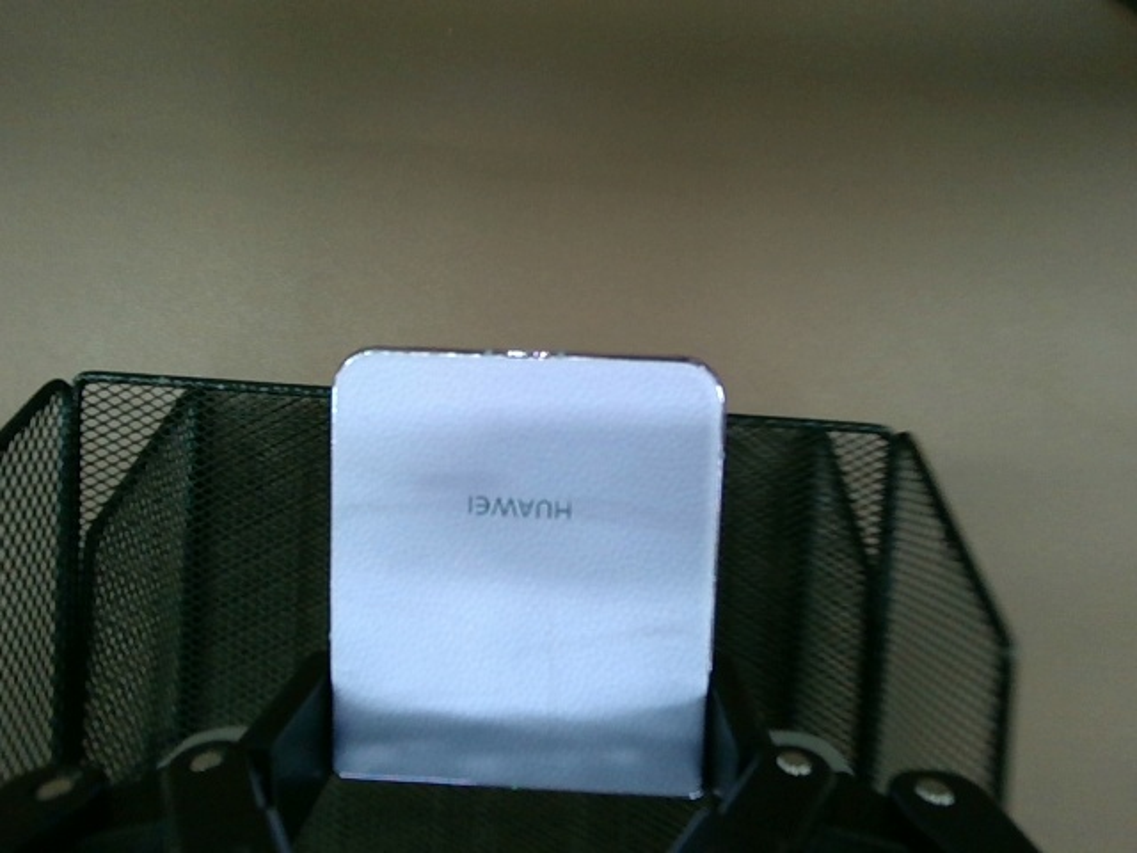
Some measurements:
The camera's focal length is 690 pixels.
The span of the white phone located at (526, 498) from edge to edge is 73 millimetres.
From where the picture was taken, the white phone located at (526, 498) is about 130 millimetres away.
